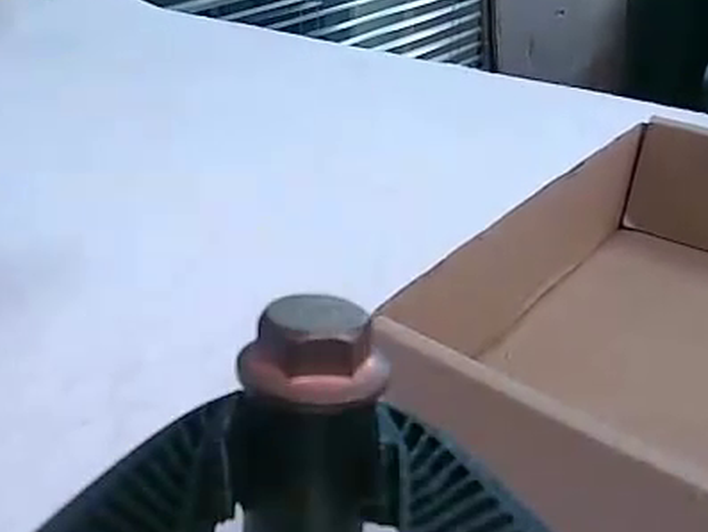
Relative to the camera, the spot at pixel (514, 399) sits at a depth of 15.4 cm.
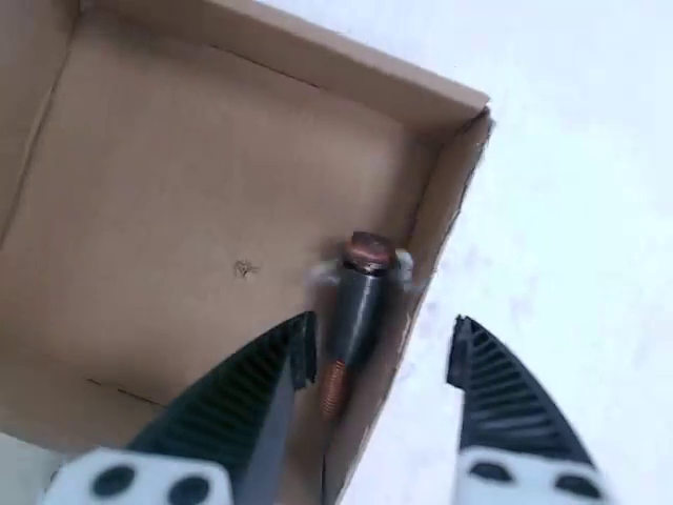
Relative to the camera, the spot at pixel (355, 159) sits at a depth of 19.0 cm.
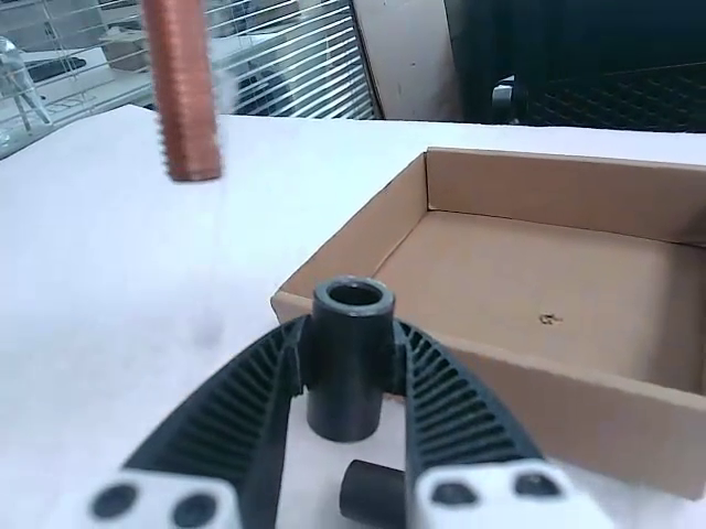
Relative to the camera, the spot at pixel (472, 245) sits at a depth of 27.7 cm.
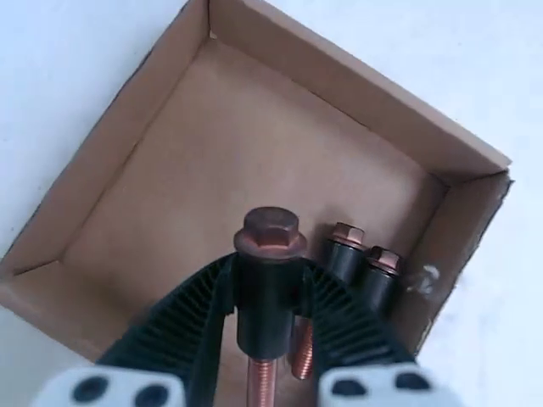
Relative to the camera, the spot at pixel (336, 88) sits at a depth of 18.7 cm.
